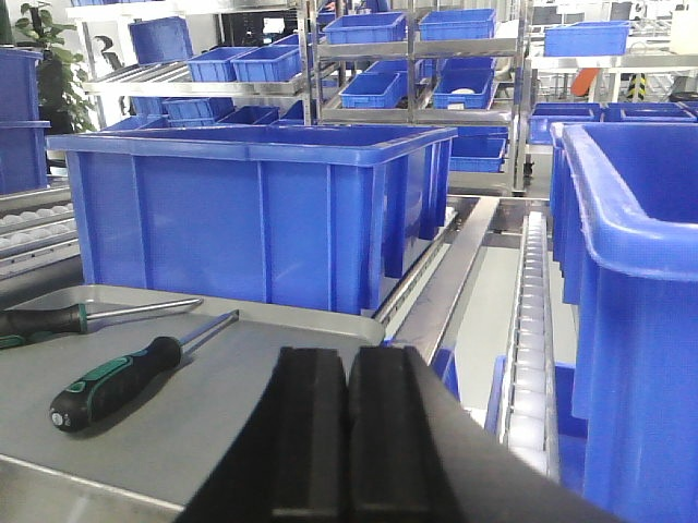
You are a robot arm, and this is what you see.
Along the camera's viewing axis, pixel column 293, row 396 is 0.095 m out.
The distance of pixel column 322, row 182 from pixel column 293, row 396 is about 0.374 m.
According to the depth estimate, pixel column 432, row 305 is 0.496 m from the camera.
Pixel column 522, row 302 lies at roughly 0.588 m from the camera.
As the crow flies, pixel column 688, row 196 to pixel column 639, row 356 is 0.444 m.
